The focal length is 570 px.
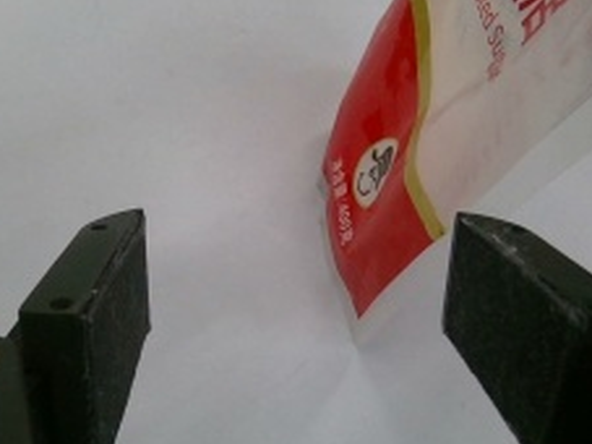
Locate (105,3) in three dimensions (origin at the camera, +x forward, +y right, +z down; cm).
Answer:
(23.4, -8.0, -9.1)

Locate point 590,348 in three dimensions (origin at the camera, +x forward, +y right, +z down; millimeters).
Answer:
(75, 37, 16)

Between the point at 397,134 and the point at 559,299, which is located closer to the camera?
the point at 559,299

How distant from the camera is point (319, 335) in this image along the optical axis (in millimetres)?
183

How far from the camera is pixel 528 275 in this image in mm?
86

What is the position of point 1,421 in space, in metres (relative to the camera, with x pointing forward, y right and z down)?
(0.057, -0.032, 0.021)

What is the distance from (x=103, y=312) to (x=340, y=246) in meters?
0.120

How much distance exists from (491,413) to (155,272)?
11.8 cm

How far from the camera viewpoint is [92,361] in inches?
2.84

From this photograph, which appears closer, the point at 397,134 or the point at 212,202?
the point at 397,134

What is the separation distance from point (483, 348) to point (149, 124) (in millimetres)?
152

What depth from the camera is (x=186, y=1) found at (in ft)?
0.818

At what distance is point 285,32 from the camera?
257mm

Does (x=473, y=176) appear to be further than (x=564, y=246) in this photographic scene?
No

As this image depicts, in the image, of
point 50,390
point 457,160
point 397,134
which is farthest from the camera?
point 397,134

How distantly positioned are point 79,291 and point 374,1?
25.3cm

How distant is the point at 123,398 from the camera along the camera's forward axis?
0.086 m

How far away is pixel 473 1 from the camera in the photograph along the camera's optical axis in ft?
0.516

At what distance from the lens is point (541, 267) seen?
87 mm

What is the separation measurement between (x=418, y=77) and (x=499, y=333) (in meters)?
0.098

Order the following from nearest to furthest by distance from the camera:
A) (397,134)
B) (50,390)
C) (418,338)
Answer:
(50,390) → (397,134) → (418,338)

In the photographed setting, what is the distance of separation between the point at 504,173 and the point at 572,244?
145 mm

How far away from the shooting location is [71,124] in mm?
198
